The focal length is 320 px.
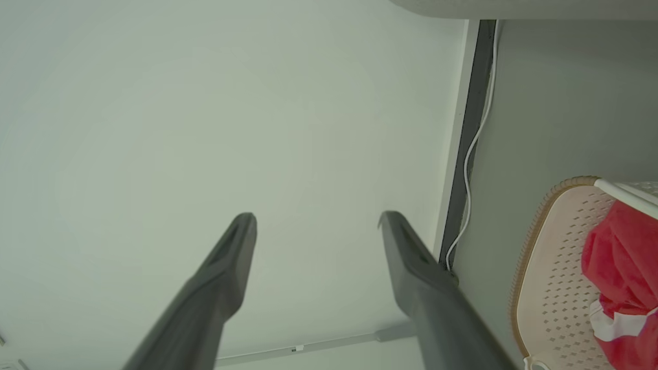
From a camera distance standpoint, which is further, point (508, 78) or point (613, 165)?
point (508, 78)

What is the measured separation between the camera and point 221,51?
1.748 feet

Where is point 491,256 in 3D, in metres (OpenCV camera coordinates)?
(0.343, 0.151, 0.688)

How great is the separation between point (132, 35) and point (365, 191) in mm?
519

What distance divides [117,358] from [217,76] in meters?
0.766

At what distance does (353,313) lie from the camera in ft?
2.891

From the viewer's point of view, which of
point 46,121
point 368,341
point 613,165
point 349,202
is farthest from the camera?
point 368,341

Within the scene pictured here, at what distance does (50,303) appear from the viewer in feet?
2.184

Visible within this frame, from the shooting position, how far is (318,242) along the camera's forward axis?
2.480ft

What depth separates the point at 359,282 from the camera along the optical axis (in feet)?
2.742

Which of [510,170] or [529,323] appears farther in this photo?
[510,170]

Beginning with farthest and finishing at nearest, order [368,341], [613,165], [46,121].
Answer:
1. [368,341]
2. [46,121]
3. [613,165]

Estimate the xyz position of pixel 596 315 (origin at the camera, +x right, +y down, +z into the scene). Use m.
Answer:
(0.353, 0.172, 0.426)

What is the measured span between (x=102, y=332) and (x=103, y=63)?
0.639 metres

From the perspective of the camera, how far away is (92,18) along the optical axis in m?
0.463

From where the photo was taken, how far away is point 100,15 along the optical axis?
465mm

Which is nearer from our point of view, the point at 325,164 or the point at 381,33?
the point at 381,33

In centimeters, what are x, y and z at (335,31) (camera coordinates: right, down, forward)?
(1.1, -26.4, 55.8)

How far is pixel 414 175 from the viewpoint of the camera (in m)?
0.723

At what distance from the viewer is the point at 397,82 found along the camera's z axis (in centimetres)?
62.0

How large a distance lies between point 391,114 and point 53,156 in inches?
24.99

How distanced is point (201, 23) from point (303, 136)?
258 mm

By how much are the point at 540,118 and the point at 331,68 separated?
0.352 m
